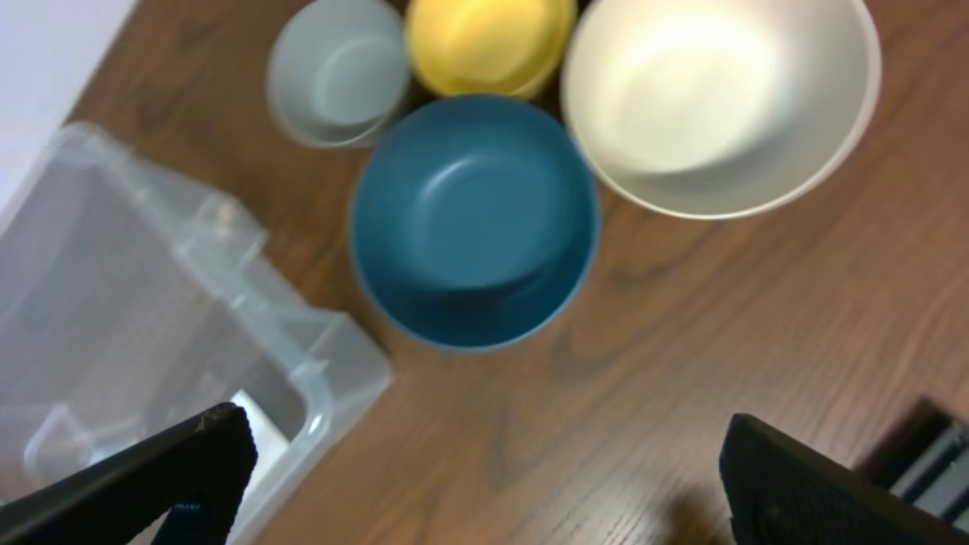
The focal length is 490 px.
how to center the jaws on the white bowl at (721, 90)? left or right, up or down, how much
Answer:
Right: 6.6 inches; up: 1.7 inches.
lateral offset of the dark teal bowl at (476, 220) from the gripper fingers?
Answer:
Left: 0.2 inches.
Estimate how much forward motion is left before the fingertips draw level with the dark teal bowl at (476, 220).
Answer:
11.5 inches.
